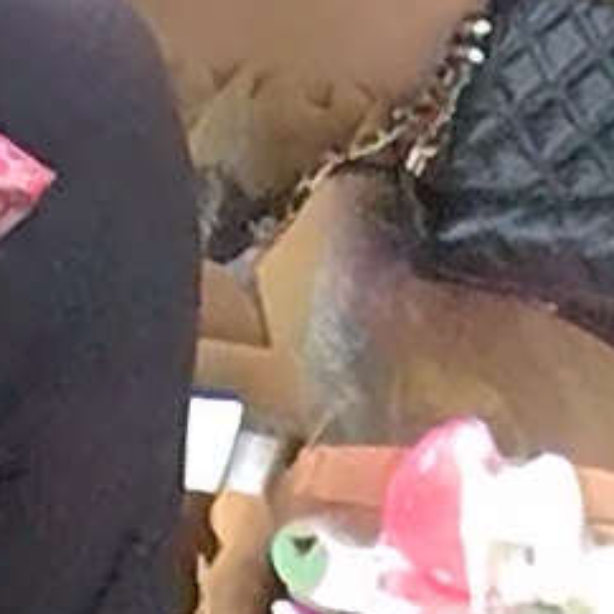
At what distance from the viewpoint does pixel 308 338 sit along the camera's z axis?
0.770 m

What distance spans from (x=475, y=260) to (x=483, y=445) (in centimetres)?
19.2

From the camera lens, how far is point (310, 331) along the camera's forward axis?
0.774 m

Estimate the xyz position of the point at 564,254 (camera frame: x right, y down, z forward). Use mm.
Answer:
(132, -26, 727)

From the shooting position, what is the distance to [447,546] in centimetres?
53.8

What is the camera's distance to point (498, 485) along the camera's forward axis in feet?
1.826

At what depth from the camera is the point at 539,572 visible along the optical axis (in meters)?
0.558

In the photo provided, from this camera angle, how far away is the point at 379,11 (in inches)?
32.45

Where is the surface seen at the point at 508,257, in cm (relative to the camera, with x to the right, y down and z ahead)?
(10.3, -2.5, 72.4)

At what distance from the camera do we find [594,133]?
77.3 cm

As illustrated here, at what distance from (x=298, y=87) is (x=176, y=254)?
17.81 inches

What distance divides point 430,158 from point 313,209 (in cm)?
7.0

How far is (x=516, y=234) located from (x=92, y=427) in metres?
0.334

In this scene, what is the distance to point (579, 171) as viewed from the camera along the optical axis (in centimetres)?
76.3

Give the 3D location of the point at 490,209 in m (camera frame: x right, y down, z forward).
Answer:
(0.095, -0.050, 0.732)

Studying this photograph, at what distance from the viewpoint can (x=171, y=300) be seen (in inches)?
17.45
